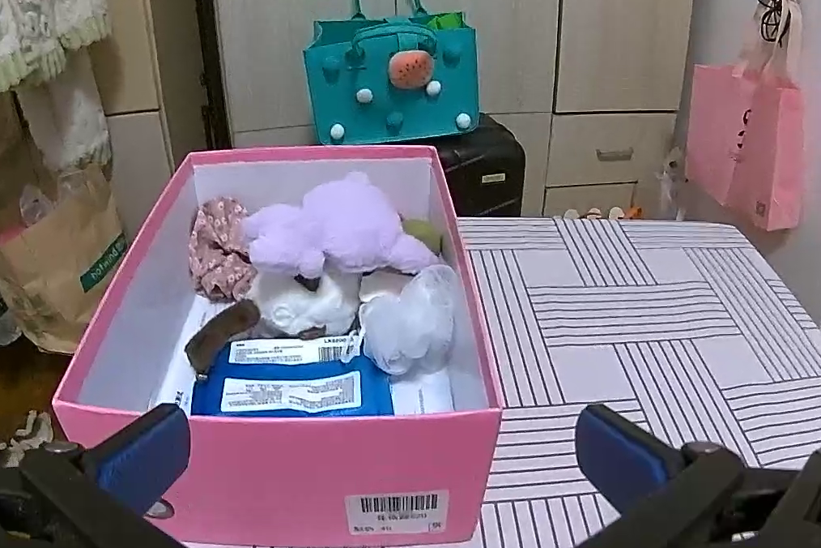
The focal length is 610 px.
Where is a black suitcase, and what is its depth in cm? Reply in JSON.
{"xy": [483, 161], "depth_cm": 107.2}
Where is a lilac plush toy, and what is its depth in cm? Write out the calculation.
Location: (344, 227)
Edges: (245, 229), (400, 222)
Size in pixels = sqrt((400 - 245)**2 + (229 - 222)**2) = 155 px
Physical size ~ 10.1 cm
Distance from the camera = focal length * physical size / size in pixels = 610 * 10.1 / 155 = 39.7 cm
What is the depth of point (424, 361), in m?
0.401
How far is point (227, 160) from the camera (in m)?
0.478
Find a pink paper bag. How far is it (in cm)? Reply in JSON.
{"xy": [749, 106], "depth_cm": 94.4}
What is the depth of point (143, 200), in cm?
138.3
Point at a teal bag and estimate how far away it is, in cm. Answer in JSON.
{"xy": [380, 77], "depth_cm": 99.5}
